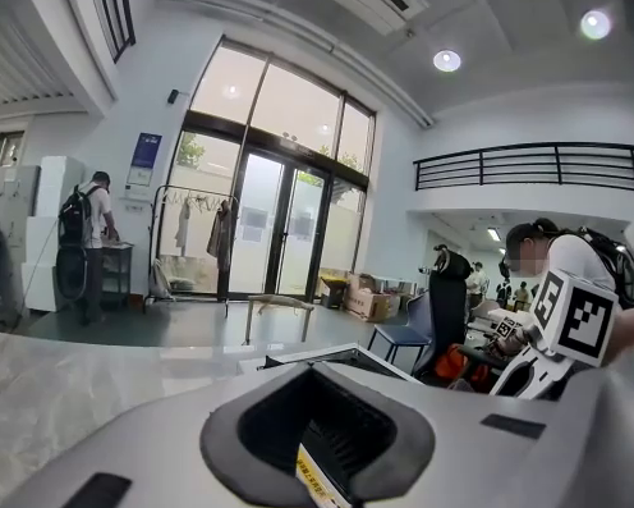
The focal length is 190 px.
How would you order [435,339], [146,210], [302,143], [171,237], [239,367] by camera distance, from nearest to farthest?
[239,367] < [435,339] < [146,210] < [171,237] < [302,143]

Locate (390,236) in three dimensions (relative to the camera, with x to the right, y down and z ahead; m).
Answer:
(1.568, -0.394, 4.017)

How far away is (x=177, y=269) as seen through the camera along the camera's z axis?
89.76 inches

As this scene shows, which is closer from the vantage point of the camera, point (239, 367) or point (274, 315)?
point (239, 367)

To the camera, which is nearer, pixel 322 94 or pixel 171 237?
pixel 171 237

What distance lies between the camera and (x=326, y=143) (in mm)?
3326

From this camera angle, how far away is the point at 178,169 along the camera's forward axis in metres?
2.182

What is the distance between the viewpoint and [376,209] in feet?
12.242

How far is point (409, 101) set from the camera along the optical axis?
11.522 feet

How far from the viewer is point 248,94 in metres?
2.502

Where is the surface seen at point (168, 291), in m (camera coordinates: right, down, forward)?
(-1.803, 0.423, 1.955)

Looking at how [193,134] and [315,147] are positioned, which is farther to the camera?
[315,147]

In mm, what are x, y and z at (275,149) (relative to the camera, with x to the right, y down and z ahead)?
(-631, -1646, 2814)

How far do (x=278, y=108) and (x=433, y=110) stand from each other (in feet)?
12.597

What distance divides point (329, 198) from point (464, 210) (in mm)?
2728

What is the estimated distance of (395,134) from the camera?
151.70 inches

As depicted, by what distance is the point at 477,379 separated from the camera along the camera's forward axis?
619 millimetres

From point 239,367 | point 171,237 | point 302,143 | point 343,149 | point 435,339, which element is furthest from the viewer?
point 343,149

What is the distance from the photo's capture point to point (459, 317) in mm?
1023

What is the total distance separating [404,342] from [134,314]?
2737 millimetres

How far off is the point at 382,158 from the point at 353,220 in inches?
57.21

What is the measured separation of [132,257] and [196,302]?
1.031m

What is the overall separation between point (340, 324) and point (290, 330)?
33.12 inches
